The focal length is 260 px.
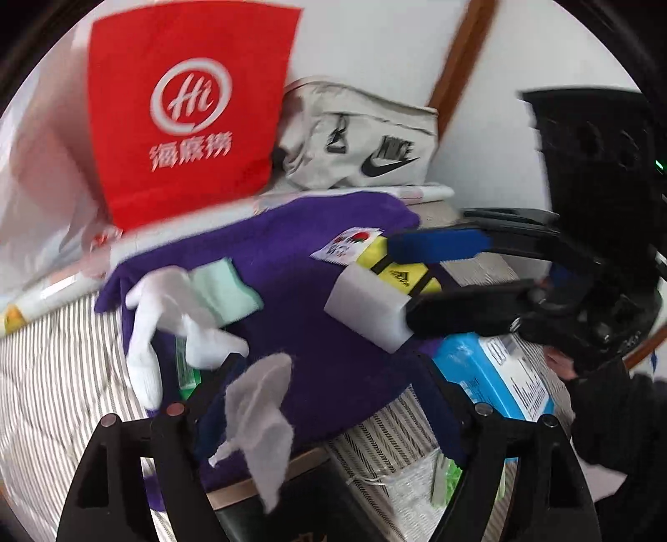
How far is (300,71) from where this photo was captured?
1.022ft

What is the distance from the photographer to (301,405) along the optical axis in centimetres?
18.1

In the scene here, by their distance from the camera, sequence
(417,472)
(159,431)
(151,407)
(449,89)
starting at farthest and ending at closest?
(449,89)
(417,472)
(151,407)
(159,431)

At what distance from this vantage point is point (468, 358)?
0.197 metres

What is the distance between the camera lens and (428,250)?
12.4 centimetres

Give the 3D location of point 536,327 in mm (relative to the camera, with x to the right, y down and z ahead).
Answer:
(72, 13, 67)

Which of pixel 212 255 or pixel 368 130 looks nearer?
pixel 212 255

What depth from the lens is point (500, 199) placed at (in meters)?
0.515

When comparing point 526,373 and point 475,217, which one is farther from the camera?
point 526,373

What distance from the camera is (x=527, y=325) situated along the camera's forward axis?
0.223 feet

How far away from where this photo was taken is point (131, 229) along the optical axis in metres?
0.247

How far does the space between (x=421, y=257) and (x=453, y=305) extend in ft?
0.179

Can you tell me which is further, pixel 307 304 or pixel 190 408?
pixel 307 304

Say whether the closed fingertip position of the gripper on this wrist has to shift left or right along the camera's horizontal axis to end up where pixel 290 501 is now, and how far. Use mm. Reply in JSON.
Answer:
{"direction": "left", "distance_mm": 20}

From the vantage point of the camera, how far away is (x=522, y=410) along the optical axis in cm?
16.6

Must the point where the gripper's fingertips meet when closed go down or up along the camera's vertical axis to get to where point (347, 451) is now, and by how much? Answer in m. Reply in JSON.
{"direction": "down", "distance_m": 0.095}

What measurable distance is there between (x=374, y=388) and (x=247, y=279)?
0.158 metres

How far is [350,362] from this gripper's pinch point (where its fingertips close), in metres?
0.097

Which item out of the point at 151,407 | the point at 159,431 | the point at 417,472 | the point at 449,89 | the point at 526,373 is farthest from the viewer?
the point at 449,89

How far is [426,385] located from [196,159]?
306mm

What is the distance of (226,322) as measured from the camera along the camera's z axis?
0.199 metres

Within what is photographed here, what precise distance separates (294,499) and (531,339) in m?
0.133

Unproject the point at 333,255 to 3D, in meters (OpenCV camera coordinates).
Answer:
(0.004, -0.037, 0.278)

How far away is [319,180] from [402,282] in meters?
0.196

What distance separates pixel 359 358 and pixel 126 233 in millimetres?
316

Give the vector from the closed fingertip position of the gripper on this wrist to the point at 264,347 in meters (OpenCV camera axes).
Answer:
(-0.055, 0.014, 0.077)

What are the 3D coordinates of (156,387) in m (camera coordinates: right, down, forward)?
(-0.103, 0.059, 0.120)
